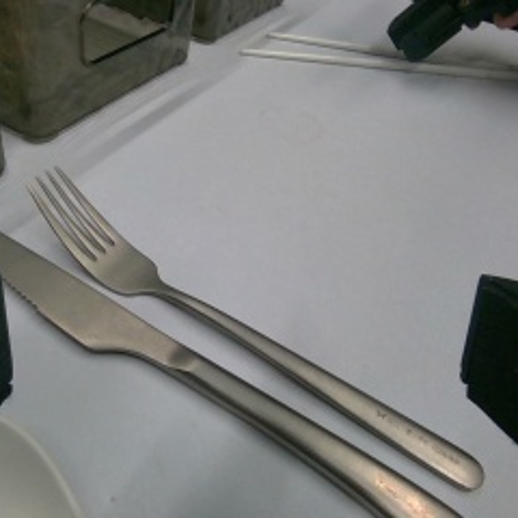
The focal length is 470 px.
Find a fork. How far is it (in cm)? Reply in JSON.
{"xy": [113, 262], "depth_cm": 19.8}
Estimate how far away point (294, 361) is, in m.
0.176
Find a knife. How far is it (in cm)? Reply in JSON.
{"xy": [93, 320], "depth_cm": 17.5}
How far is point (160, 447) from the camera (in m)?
0.150
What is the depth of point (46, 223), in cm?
20.9
